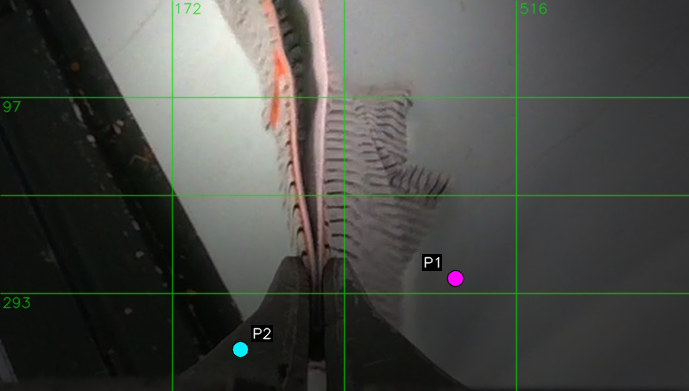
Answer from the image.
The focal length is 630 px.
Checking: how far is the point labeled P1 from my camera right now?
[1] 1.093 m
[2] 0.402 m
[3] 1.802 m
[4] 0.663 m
[2] 0.402 m
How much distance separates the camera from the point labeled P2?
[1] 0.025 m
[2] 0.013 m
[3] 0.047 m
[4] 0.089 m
[4] 0.089 m
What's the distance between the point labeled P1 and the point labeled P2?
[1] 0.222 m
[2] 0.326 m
[2] 0.326 m
